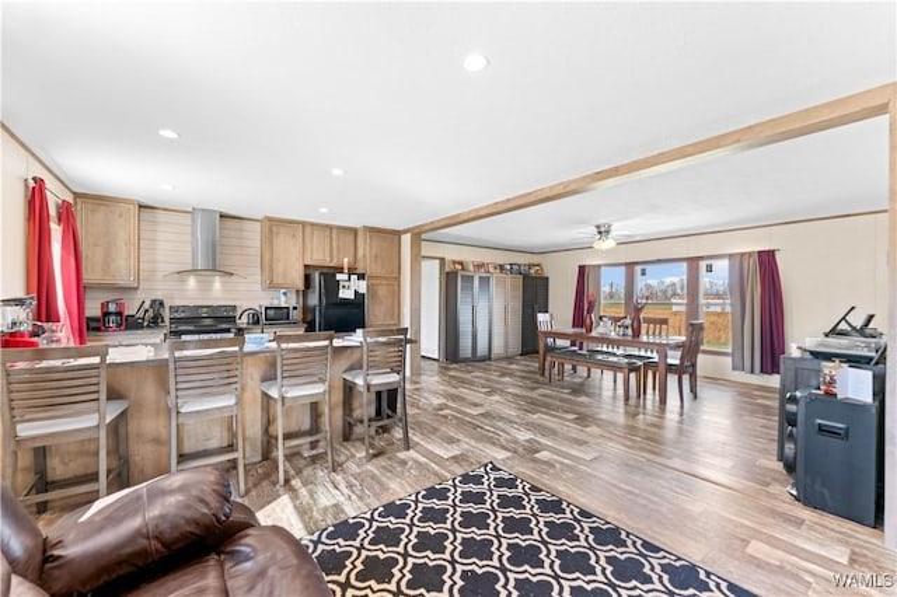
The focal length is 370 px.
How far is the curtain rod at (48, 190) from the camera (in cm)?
280.3
